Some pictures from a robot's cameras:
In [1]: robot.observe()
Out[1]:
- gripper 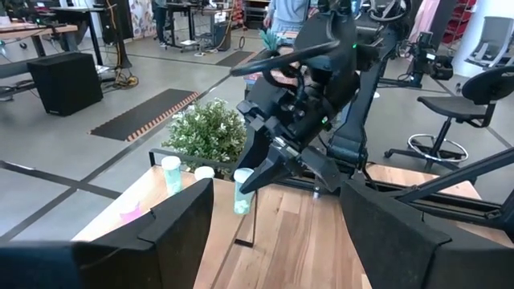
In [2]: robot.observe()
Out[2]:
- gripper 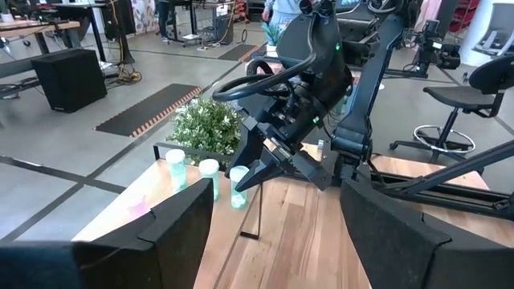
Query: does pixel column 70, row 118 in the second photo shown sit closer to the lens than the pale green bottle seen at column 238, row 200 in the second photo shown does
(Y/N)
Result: N
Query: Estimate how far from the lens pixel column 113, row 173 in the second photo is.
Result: ~2.05 metres
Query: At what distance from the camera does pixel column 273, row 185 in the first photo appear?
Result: ~0.68 metres
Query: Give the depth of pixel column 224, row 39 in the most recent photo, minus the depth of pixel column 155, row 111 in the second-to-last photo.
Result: 2.34 metres
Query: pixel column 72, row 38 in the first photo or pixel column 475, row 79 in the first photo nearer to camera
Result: Pixel column 475, row 79 in the first photo
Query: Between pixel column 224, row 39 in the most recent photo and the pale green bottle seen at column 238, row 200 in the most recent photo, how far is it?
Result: ~5.66 metres
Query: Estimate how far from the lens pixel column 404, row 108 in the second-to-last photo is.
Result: ~3.32 metres
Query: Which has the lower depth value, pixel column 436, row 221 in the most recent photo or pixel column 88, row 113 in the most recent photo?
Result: Pixel column 436, row 221 in the most recent photo
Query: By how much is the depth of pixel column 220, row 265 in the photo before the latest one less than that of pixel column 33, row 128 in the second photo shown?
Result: 2.33 metres
